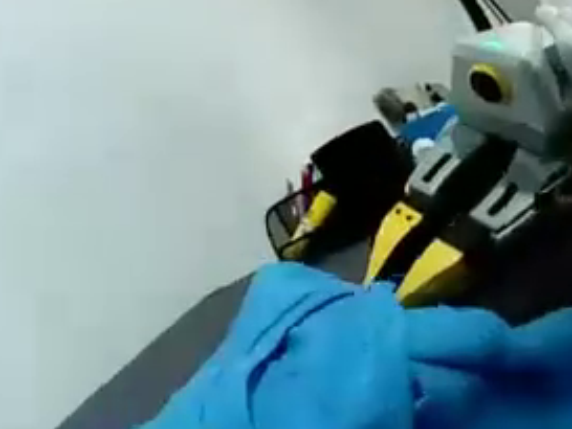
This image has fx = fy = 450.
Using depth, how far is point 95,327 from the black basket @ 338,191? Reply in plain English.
Around 43.9 centimetres, point to point.
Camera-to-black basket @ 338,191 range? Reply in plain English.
63.9 centimetres from the camera.
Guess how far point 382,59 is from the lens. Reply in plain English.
It's roughly 230.3 centimetres from the lens.
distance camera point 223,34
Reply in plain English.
133.0 centimetres.
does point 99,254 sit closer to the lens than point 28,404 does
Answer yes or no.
no
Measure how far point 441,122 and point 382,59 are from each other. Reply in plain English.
That's roughly 95.3 centimetres.
